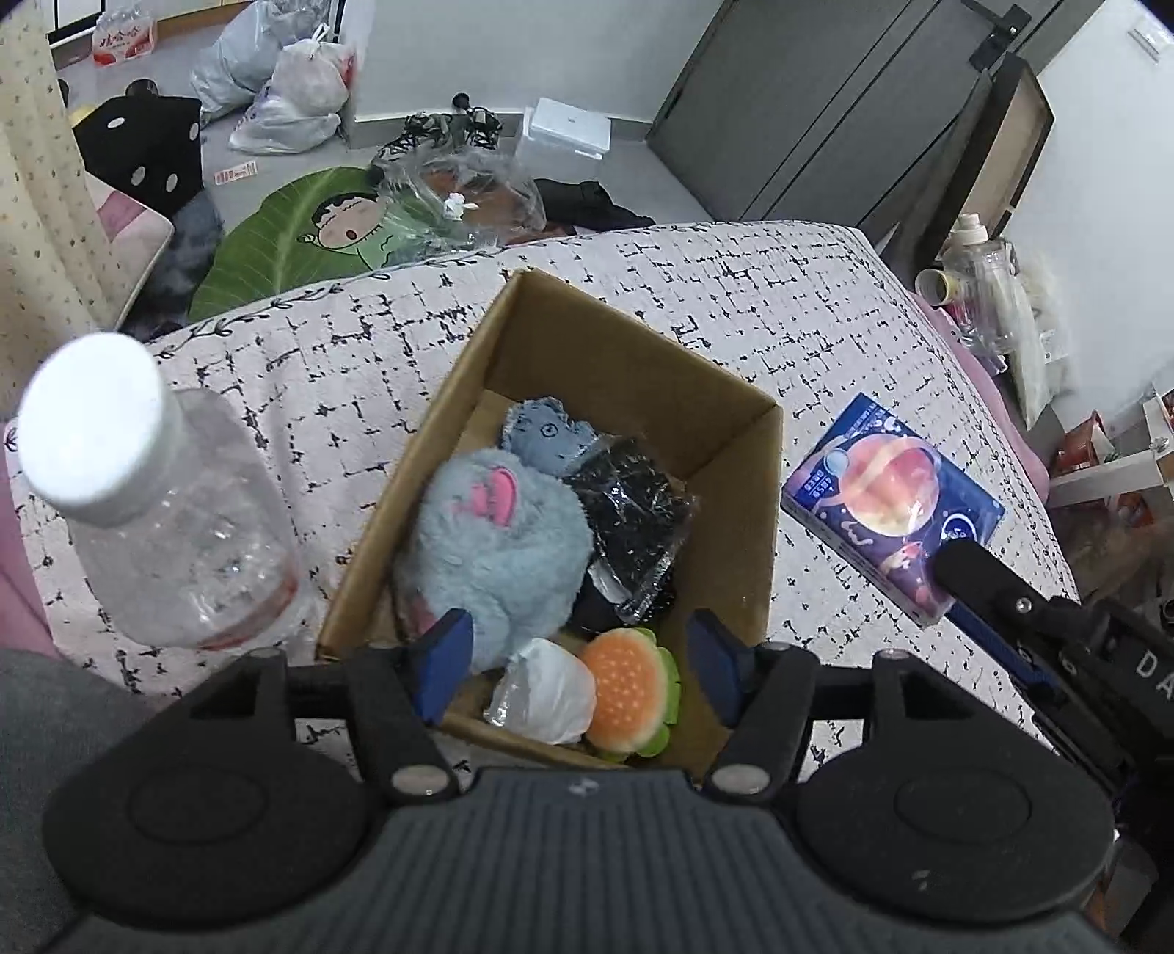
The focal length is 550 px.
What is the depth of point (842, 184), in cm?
103.2
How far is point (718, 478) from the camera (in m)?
0.297
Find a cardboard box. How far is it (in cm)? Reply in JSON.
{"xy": [544, 336], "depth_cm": 27.7}
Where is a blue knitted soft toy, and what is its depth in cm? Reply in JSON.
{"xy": [499, 544], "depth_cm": 21.0}
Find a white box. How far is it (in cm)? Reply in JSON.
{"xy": [564, 144], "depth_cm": 105.4}
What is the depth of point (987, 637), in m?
0.123
